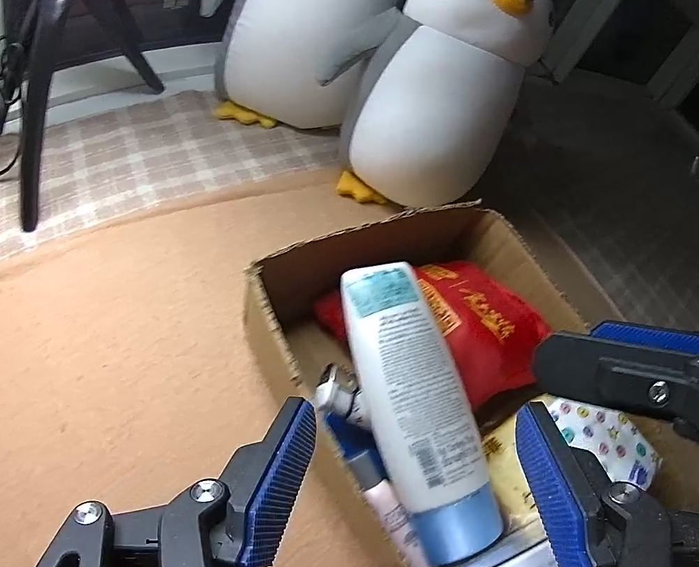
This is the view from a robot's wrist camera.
In terms of depth, which comes first from the camera: the surface at (697, 474) or the patterned tissue pack seen at (603, 439)?
a: the surface at (697, 474) b: the patterned tissue pack seen at (603, 439)
=> b
How far is the blue cap seen at (458, 525) from where the picture was taken?
a: 3.7 inches b: 19.3 inches c: 11.1 inches d: 6.4 inches
=> d
From the camera, how far is the surface at (79, 277)?
a: 13.6 inches b: 9.2 inches
=> b
What's the camera's distance to the surface at (491, 42)?
a: 19.4 inches b: 9.0 inches
=> b
Between the surface at (259, 290) and the surface at (85, 197), which is nearer the lens?
a: the surface at (259, 290) b: the surface at (85, 197)
=> a
